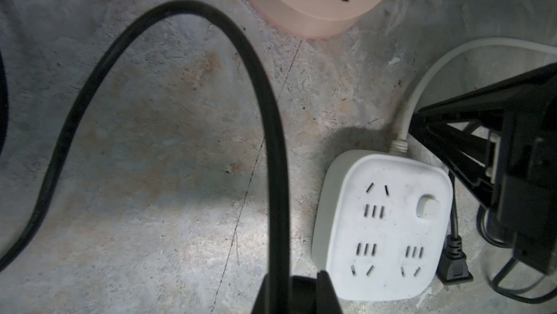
How far from the black plug at [452, 272] is the square white socket hub at [385, 196], in mm? -> They're about 113 mm apart.
Is it the black plug or the square white socket hub at [385, 196] that's farther from the camera? -> I think the black plug.
What gripper opening do I need for the square white socket hub at [385, 196], in mm? -> 100 mm or so.
